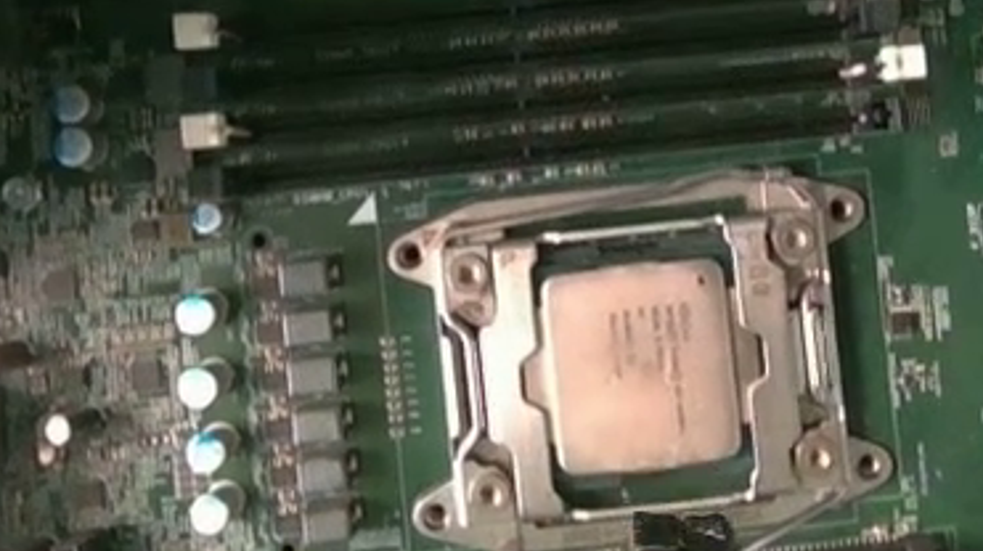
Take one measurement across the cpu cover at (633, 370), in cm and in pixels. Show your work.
Real span ≈ 8.4 cm
Endpoints: (443, 390), (838, 349)
Span in the image = √((838 - 443)² + (390 - 349)²) = 397 px
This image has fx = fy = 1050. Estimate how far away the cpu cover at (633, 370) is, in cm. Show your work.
Distance = focal length · real span / span in the image = 1050 · 8.4 / 397 = 22.2 cm
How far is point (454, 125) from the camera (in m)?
0.226
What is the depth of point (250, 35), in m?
0.227
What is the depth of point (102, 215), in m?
0.224
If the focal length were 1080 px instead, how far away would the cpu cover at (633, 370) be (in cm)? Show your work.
Distance = focal length · real span / span in the image = 1080 · 8.4 / 397 = 22.9 cm
